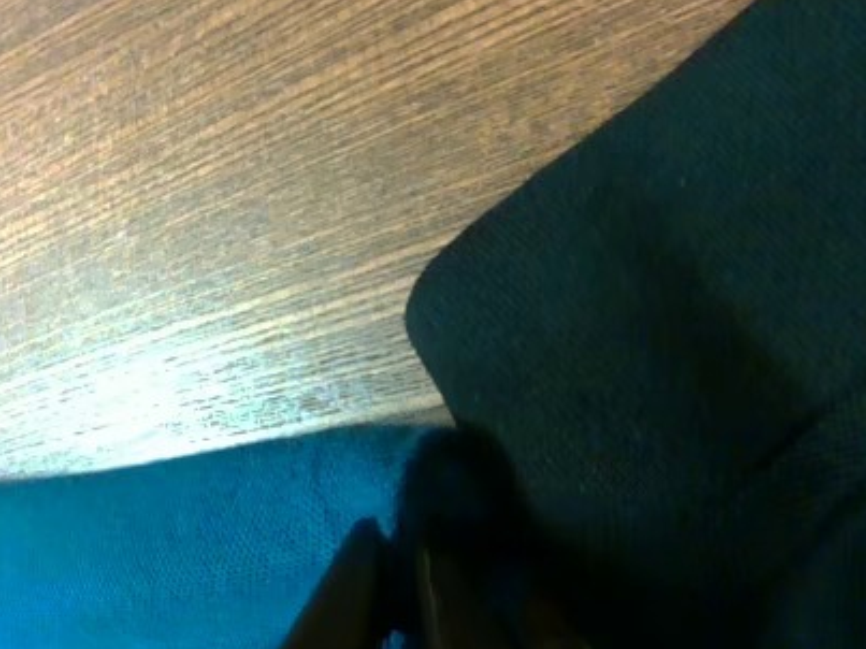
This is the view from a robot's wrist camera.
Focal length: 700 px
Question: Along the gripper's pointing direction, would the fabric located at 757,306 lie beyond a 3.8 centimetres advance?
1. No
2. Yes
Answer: 1

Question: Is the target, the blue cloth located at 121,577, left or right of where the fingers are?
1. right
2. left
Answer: 2

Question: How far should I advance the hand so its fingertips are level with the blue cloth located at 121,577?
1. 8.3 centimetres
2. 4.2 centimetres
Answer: 2

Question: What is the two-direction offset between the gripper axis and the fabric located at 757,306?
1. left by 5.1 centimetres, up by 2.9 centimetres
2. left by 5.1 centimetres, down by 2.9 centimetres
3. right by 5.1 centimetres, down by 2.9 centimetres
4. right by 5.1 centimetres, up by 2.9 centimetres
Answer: 4

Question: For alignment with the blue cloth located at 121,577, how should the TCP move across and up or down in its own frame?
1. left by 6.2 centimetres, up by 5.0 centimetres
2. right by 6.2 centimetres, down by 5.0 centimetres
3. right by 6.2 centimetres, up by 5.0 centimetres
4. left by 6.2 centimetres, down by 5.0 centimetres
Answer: 4

